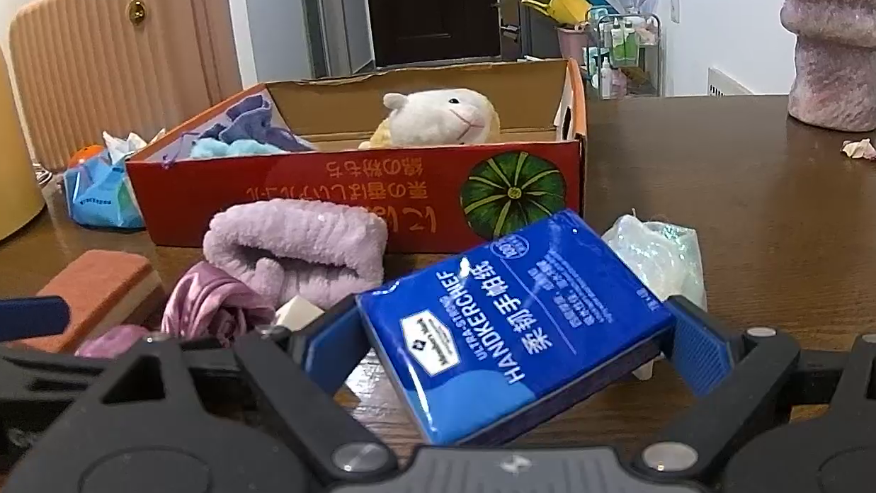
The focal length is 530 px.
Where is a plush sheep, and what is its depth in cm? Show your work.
Position in the image: (438, 114)
Edges: (382, 120), (498, 114)
Size in pixels = √((498 - 382)² + (120 - 114)²) = 116 px
Actual size ≈ 7.5 cm
Depth = focal length × actual size / size in pixels = 530 × 7.5 / 116 = 34.3 cm
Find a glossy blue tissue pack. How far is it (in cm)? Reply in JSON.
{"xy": [516, 323], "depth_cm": 12.1}
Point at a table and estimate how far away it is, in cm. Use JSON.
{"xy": [834, 234], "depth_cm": 29.8}
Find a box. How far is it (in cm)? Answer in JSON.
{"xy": [360, 195], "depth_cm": 29.8}
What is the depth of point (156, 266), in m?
0.308
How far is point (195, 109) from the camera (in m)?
0.485
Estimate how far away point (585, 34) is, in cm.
230.9
